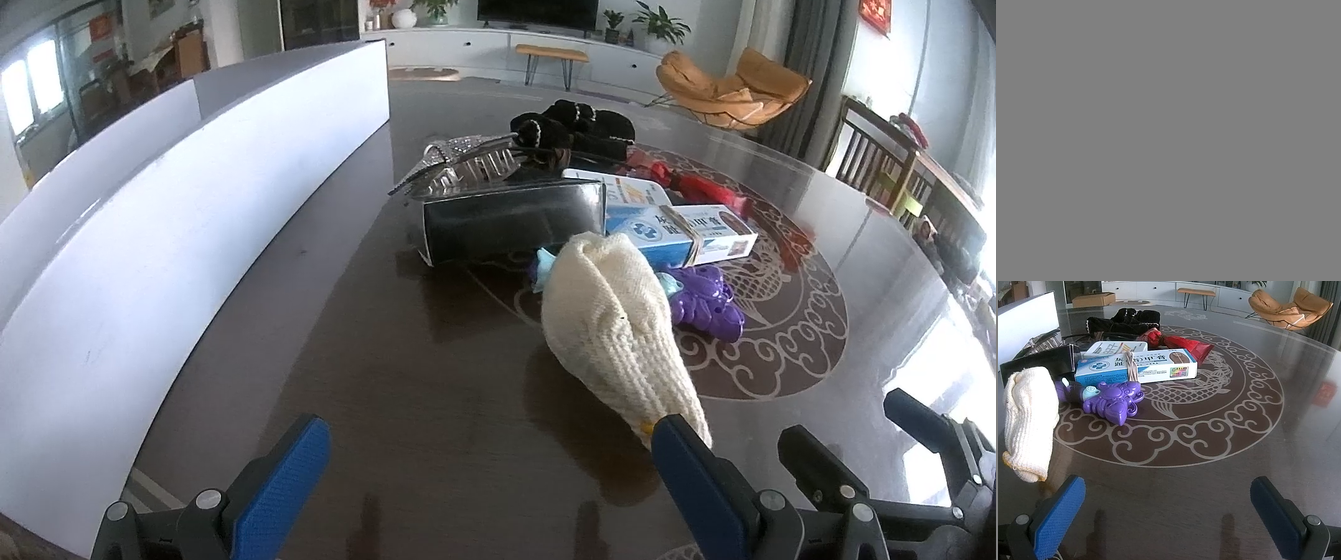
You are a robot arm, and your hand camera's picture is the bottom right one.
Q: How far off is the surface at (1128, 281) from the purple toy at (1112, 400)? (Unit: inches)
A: 114.7 inches
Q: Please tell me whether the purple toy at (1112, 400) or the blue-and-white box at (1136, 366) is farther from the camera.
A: The blue-and-white box is farther.
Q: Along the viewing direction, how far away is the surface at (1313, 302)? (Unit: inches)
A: Roughly 58.7 inches.
